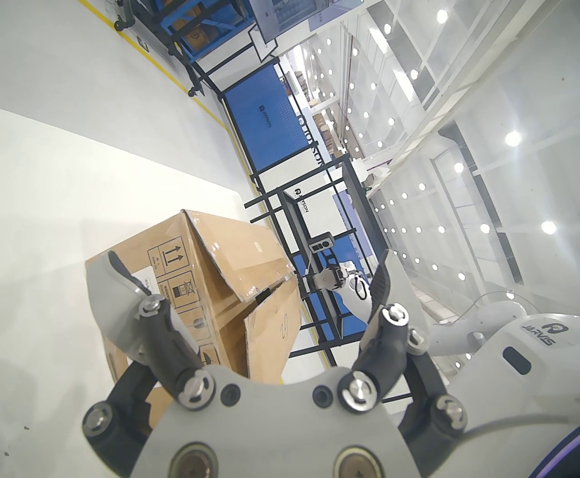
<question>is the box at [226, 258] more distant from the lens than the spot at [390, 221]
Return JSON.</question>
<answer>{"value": false}</answer>
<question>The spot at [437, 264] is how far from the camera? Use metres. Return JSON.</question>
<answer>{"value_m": 5.380}</answer>
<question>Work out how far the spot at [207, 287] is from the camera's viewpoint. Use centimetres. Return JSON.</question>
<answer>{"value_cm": 20.5}</answer>
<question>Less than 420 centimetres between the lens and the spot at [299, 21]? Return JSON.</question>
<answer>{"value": true}</answer>
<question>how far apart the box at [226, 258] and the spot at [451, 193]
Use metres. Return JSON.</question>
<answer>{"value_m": 5.819}</answer>
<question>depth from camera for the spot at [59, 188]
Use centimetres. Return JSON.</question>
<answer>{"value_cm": 26.5}</answer>
